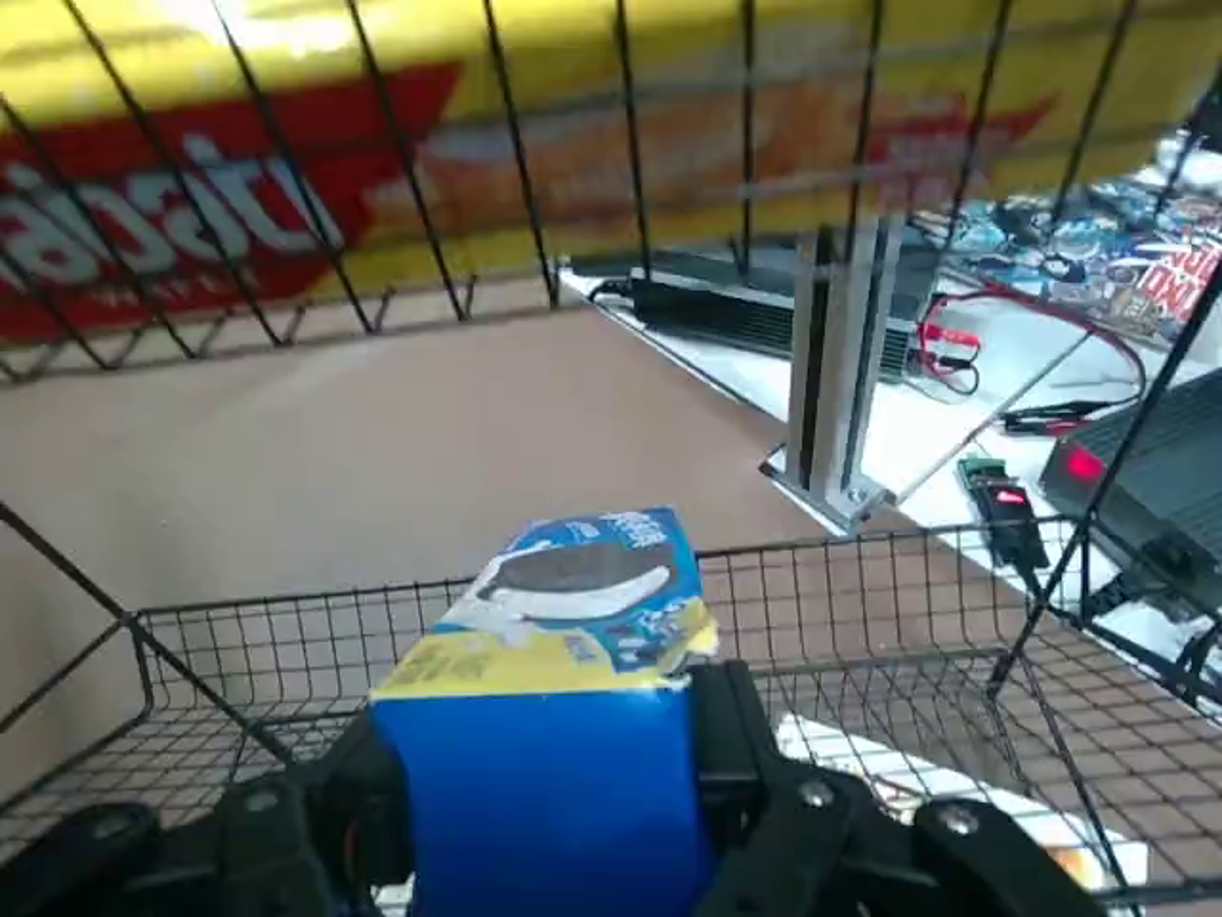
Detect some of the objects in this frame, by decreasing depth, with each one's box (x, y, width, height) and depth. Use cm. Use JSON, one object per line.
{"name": "black wire basket", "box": [0, 527, 1222, 379], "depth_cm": 36.8}
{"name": "black wire basket", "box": [0, 0, 1216, 384], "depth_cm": 8.7}
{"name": "yellow Nabisco box", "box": [0, 0, 1222, 340], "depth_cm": 8.3}

